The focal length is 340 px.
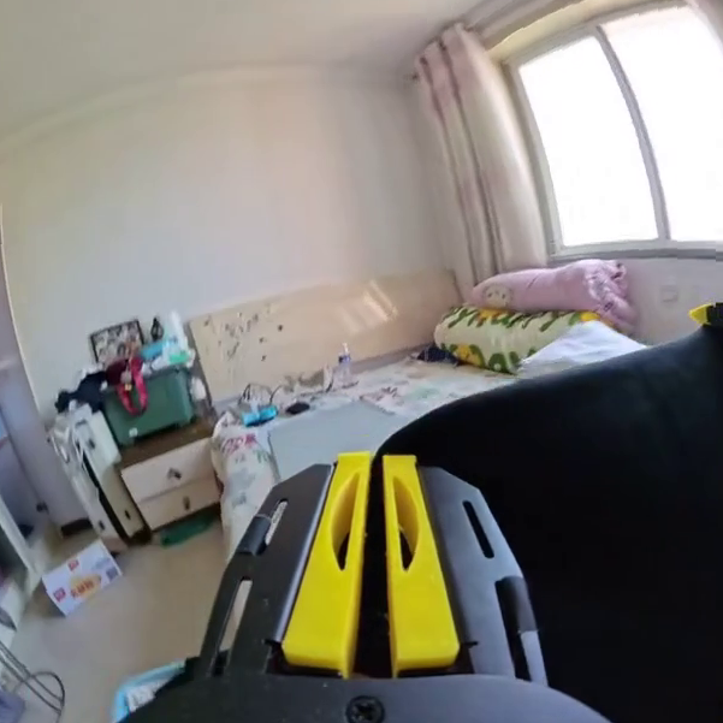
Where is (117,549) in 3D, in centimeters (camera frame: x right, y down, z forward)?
(-134.8, 91.0, 133.8)

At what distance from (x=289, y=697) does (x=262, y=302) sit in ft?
7.340

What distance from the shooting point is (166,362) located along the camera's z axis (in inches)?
64.47

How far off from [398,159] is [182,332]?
2.053 m

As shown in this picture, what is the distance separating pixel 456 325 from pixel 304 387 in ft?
3.024

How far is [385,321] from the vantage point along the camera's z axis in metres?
2.472

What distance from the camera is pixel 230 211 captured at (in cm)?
206.7

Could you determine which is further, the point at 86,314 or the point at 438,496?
the point at 86,314

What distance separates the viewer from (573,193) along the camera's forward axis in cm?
185.5

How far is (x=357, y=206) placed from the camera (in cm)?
241.2

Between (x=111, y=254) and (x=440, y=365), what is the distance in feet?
7.035

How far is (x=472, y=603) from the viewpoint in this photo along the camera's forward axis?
0.189 feet

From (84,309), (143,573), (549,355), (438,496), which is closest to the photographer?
(438,496)

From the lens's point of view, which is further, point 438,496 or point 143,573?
point 143,573

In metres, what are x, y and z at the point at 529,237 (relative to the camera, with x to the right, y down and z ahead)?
(1.033, -0.830, 1.955)

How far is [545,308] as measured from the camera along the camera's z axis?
1.516m

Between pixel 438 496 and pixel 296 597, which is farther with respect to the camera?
pixel 438 496

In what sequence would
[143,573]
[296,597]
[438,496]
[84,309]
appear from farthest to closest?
[84,309]
[143,573]
[438,496]
[296,597]

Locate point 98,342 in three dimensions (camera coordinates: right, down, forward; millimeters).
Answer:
(-1627, -217, 1764)

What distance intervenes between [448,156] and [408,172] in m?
0.389

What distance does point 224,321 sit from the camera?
6.669 feet

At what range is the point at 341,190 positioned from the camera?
2.354m

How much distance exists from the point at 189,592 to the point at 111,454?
0.836 metres
